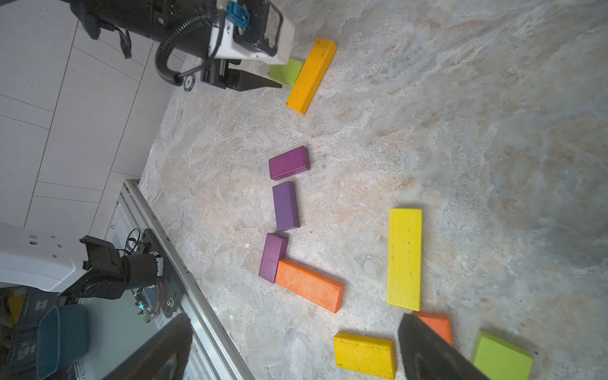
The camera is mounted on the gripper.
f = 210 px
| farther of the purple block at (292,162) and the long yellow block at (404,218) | purple block |
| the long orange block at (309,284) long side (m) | 0.092 |
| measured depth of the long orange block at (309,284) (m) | 0.264 |
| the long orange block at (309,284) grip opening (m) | 0.033 |
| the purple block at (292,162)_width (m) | 0.033 |
